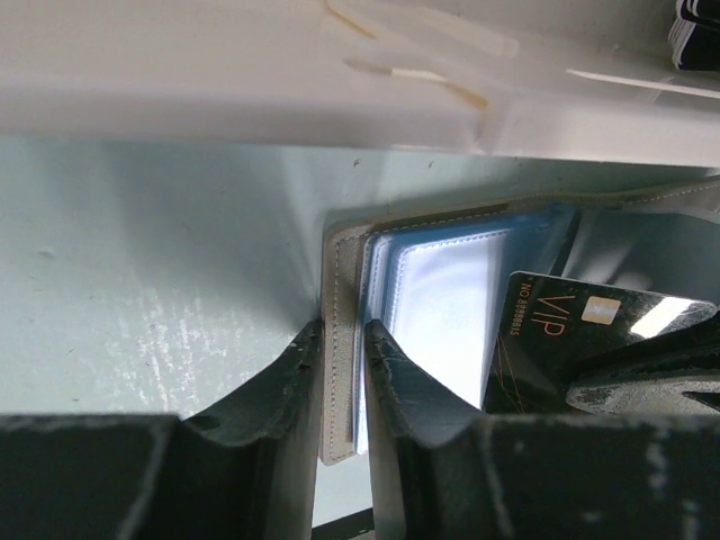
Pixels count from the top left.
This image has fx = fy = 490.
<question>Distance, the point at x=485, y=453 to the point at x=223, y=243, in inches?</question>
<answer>3.8</answer>
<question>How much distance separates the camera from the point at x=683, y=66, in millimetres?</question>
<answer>110</answer>
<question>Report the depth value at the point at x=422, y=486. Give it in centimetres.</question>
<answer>5.1</answer>
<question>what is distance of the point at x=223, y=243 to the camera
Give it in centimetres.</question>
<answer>12.0</answer>
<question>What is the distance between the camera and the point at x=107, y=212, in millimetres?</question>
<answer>103</answer>
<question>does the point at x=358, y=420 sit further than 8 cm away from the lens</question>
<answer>Yes.</answer>
